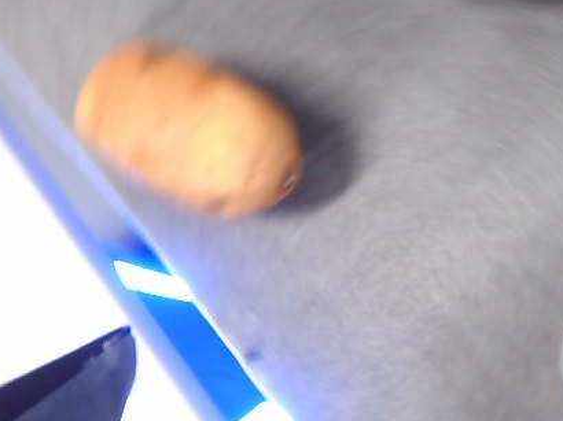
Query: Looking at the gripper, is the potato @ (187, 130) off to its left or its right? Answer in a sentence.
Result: In this image, the potato @ (187, 130) sits on the gripper's left.
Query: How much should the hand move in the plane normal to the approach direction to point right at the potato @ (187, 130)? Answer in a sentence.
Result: To line the gripper up with the potato @ (187, 130) in its own frame, it should move 6.4cm left and 2.2cm up.
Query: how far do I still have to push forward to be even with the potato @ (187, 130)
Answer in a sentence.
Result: For the fingertips to be even with the potato @ (187, 130), the arm must advance 10.9cm.
